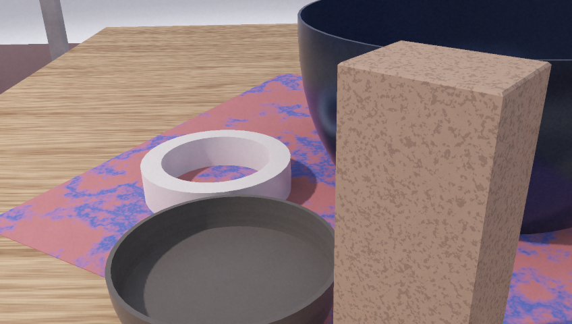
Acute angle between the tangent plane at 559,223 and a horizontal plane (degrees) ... 58
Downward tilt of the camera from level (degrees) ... 25
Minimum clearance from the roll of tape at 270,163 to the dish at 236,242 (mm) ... 6
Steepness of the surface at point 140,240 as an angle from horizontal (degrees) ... 84
